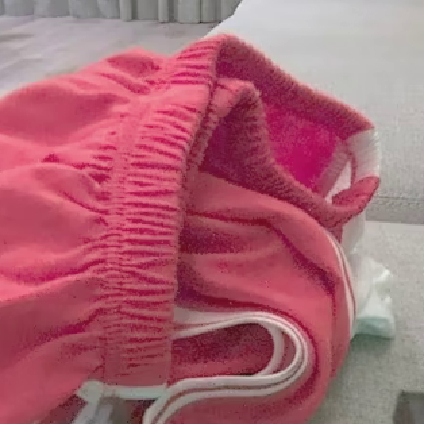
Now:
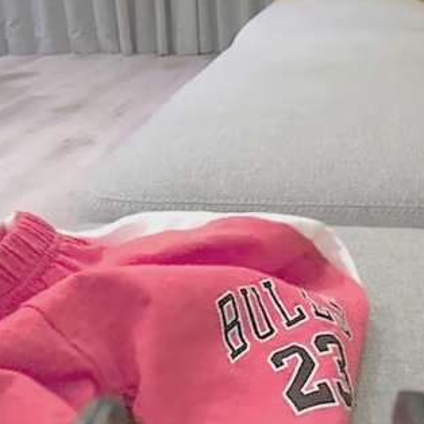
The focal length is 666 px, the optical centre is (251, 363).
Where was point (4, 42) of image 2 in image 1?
[0, 2]
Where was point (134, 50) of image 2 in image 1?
[133, 16]
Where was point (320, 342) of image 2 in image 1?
moved
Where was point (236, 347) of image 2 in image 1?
moved
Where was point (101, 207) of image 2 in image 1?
hidden
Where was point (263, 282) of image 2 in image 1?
moved
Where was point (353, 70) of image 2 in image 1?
[358, 46]
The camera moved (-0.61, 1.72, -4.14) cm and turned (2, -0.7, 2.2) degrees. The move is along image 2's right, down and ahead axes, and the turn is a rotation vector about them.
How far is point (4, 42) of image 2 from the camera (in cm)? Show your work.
Same point in image 1: (0, 2)
Lens distortion: too large to triangulate
Depth ≈ 362.2 cm
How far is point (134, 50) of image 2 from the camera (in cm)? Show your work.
Same point in image 1: (133, 16)
Lens distortion: small
Without the rotation = (133, 16) rotated by (-2, 0.7, -2.2) degrees = (131, 50)
Disparity in x = 131 - 134 = -3 px, too small to triangulate
Depth ≈ 357.6 cm
